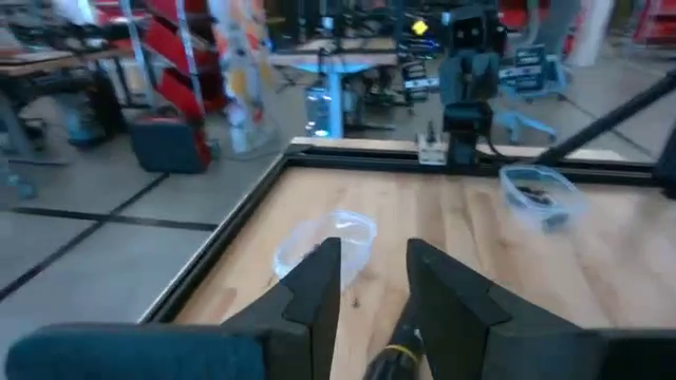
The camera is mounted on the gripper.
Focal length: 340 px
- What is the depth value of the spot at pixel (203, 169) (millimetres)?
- roughly 2595 millimetres
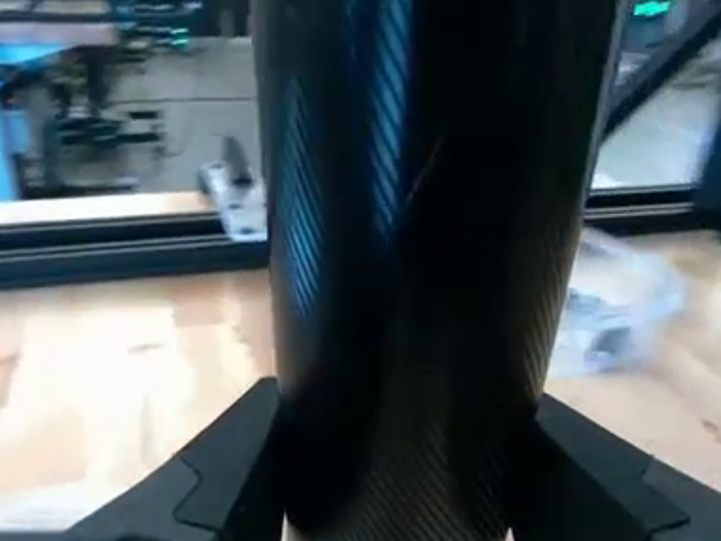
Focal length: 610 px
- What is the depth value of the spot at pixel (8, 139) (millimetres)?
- roughly 1685 millimetres
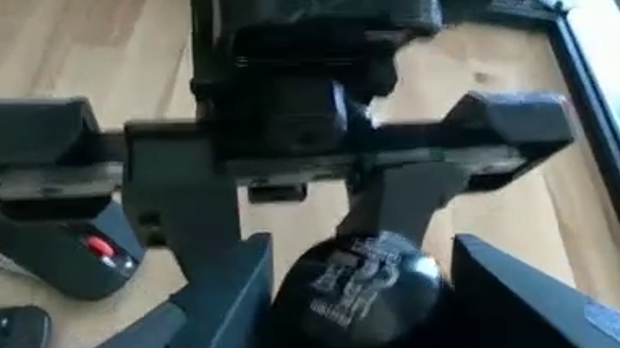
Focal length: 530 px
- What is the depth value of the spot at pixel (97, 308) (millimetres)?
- roughly 306 millimetres
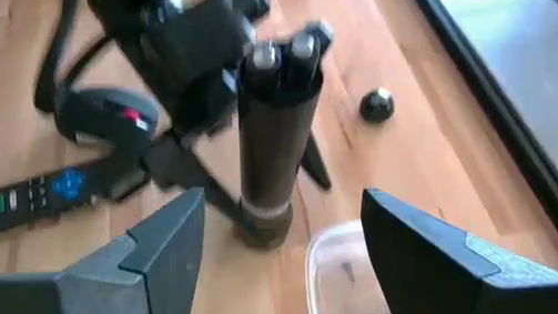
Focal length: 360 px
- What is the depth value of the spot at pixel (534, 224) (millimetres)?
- roughly 350 millimetres
